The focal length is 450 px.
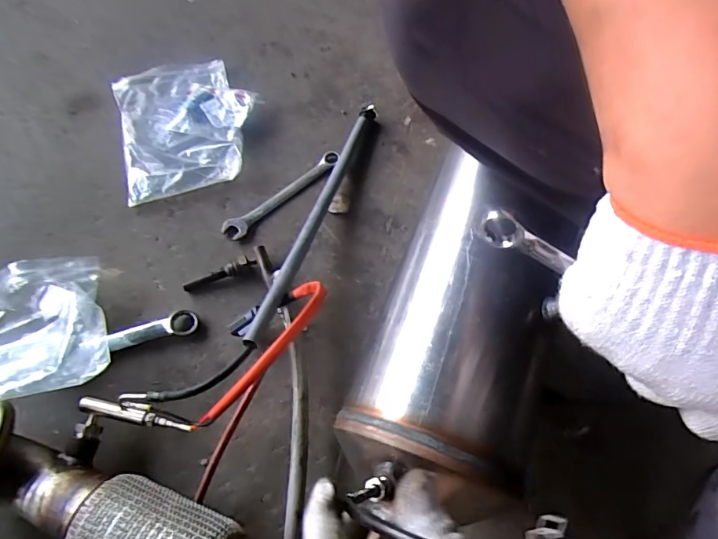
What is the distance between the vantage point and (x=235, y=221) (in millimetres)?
583

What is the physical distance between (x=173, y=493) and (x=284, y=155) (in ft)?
1.44

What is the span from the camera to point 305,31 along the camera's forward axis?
78.2 cm

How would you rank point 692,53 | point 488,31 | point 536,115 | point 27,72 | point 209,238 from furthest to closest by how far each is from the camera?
point 27,72 > point 209,238 > point 536,115 > point 488,31 > point 692,53

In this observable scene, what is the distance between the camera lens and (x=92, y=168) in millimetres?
619

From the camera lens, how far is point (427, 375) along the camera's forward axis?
317 millimetres

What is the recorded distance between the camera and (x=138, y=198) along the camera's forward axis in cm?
58.7

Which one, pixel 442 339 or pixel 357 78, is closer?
pixel 442 339

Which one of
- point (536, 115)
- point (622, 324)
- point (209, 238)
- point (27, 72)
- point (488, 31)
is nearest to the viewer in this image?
point (622, 324)

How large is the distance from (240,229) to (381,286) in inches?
7.57

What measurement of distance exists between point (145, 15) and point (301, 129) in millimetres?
393

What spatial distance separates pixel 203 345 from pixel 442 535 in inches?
14.52

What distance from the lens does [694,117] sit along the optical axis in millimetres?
147

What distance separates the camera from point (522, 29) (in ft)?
0.80

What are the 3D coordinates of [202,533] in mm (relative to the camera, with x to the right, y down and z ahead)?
(-121, 204, 350)

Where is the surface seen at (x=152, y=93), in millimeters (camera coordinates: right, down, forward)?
(-315, -268, 691)

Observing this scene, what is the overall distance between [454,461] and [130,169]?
0.55 metres

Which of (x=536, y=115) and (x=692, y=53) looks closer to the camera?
(x=692, y=53)

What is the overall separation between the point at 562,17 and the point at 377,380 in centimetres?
25.4

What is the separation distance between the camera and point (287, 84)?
706 mm

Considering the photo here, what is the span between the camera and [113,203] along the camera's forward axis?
595 mm

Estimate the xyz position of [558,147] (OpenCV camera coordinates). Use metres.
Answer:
(0.126, -0.077, 0.286)

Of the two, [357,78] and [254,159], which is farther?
[357,78]
